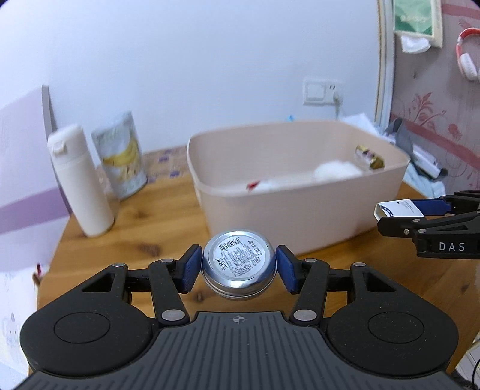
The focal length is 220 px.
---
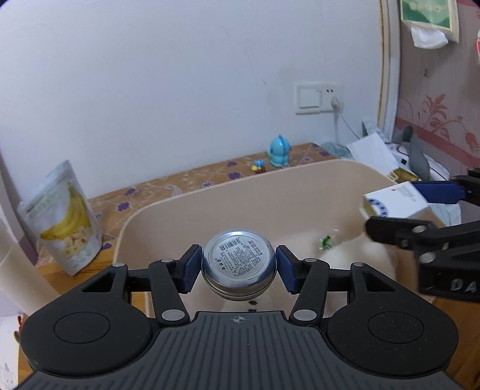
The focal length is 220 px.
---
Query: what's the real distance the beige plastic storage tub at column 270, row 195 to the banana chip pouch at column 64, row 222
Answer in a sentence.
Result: Between the beige plastic storage tub at column 270, row 195 and the banana chip pouch at column 64, row 222, the distance is 30.5 cm.
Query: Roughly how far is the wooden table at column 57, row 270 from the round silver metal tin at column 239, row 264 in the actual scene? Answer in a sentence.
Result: The round silver metal tin at column 239, row 264 lies at a distance from the wooden table at column 57, row 270 of about 37.3 cm.
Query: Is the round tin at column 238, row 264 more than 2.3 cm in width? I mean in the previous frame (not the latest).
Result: yes
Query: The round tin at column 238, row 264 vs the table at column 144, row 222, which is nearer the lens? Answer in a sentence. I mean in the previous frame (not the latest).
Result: Between the table at column 144, row 222 and the round tin at column 238, row 264, the nearer to the camera turns out to be the round tin.
